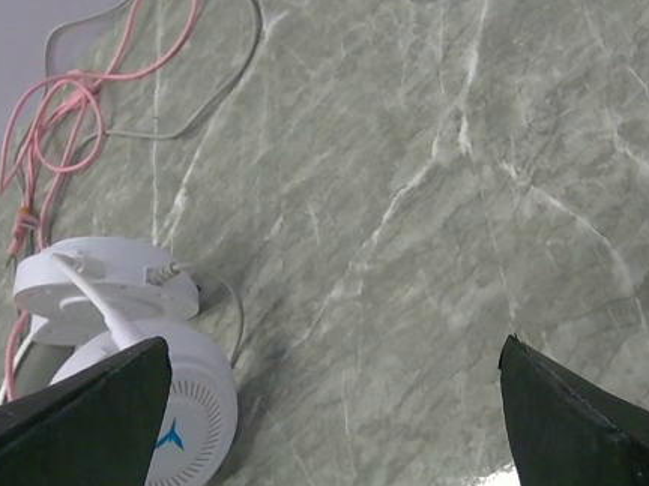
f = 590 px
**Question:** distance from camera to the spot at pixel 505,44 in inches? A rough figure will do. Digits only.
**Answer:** 12

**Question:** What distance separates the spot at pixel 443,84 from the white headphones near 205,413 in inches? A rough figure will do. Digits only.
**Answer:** 8

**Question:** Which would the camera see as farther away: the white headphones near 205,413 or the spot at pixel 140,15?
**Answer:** spot at pixel 140,15

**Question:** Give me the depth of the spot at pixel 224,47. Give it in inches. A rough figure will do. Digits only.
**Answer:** 18

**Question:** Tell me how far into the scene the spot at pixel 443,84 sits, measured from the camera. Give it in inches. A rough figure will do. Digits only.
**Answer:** 12

